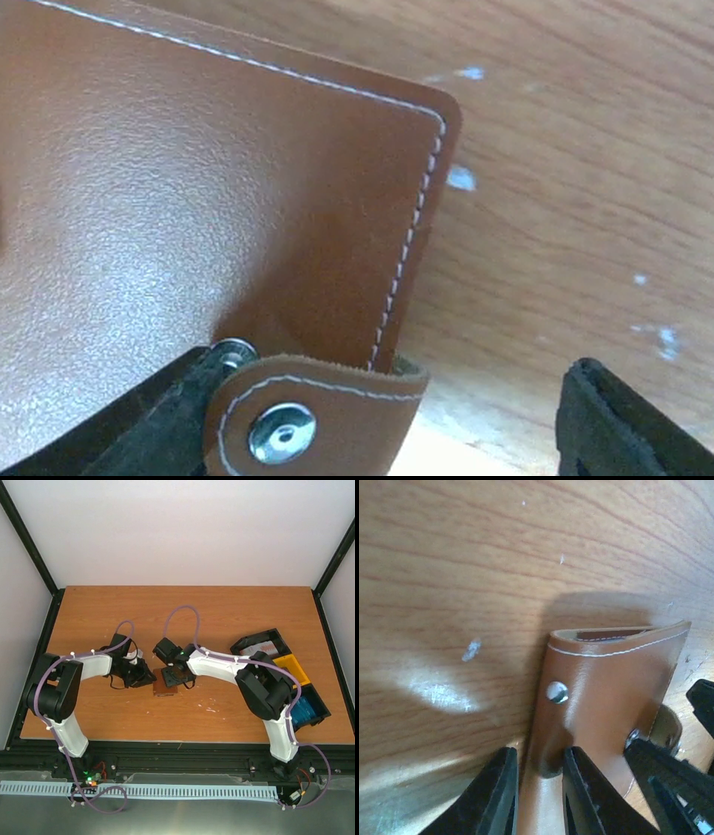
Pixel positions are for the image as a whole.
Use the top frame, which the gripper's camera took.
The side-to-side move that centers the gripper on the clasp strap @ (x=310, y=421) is 0.5 in left.
